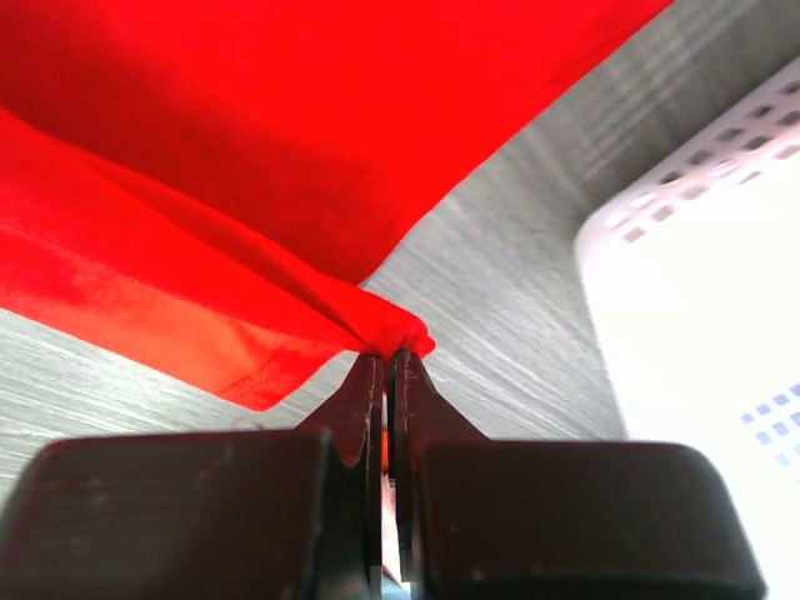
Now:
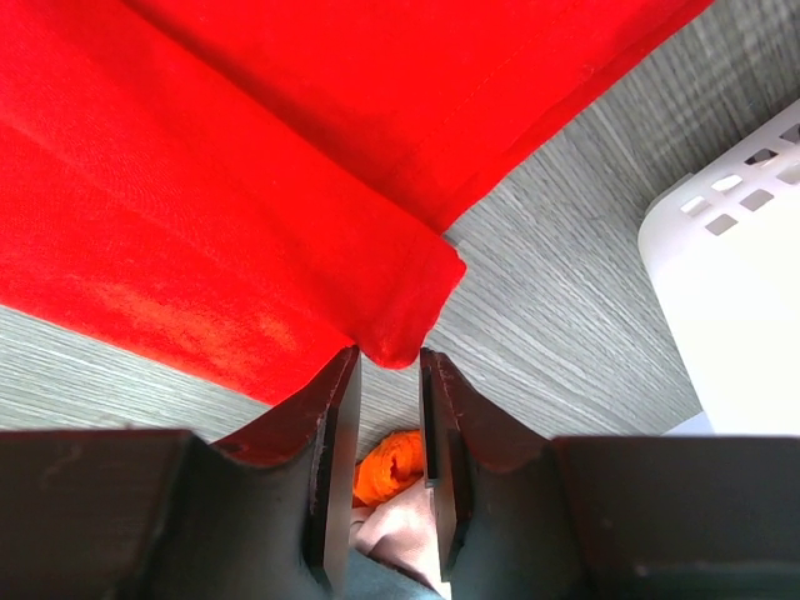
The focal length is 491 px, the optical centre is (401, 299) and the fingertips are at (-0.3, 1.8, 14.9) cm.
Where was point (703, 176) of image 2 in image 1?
[625, 195]
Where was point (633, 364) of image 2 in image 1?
[586, 370]
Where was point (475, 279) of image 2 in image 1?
[430, 285]
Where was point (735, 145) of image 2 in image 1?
[653, 168]
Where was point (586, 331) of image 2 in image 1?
[538, 337]
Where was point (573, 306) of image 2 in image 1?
[523, 313]
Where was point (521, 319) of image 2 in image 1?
[476, 324]
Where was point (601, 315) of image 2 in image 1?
[551, 322]
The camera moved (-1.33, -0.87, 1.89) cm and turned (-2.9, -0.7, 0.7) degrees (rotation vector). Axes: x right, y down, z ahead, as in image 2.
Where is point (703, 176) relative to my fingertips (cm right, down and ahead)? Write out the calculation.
In image 1: (625, 195)
Lens distortion: small
Corrected for the turn = (625, 195) rotated by (2.9, 0.7, -0.7) degrees = (634, 165)
Shift in x = 634 − 703 = -69 px
Pixels from centre = 634 − 401 = 233 px
Depth = (focal length × move right − pixels from centre × move ahead) / shift = (491 × (-1.33) − 233 × 1.89) / (-69) = (-653.03 − 440.37) / (-69) = -1093.4 / (-69) = 15.8 cm
Right of the camera = (x − centre x) × depth / focal length = (703 − 401) × 15.8 / 491 = 9.7 cm
Down from the camera = (y − centre y) × depth / focal length = (176 − 299) × 15.8 / 491 = -4.0 cm
Offset = (right, down, depth) − fingertips = (9.7, -4.0, 15.8) − (-0.3, 1.8, 14.9) = (10.0, -5.8, 0.9) cm
Between the fingers? no
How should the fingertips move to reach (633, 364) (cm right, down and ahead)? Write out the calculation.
In image 1: (586, 370)
Lens distortion: small
Corrected for the turn = (586, 370) rotated by (2.9, 0.7, -0.7) degrees = (592, 343)
Shift in x = 592 − 633 = -41 px
Pixels from centre = 592 − 401 = 191 px
Depth = (focal length × move right − pixels from centre × move ahead) / shift = (491 × (-1.33) − 191 × 1.89) / (-41) = (-653.03 − 360.99) / (-41) = -1014.02 / (-41) = 24.7 cm
Right of the camera = (x − centre x) × depth / focal length = (633 − 401) × 24.7 / 491 = 11.7 cm
Down from the camera = (y − centre y) × depth / focal length = (364 − 299) × 24.7 / 491 = 3.3 cm
Offset = (right, down, depth) − fingertips = (11.7, 3.3, 24.7) − (-0.3, 1.8, 14.9) = (12.0, 1.5, 9.8) cm
Between the fingers? no
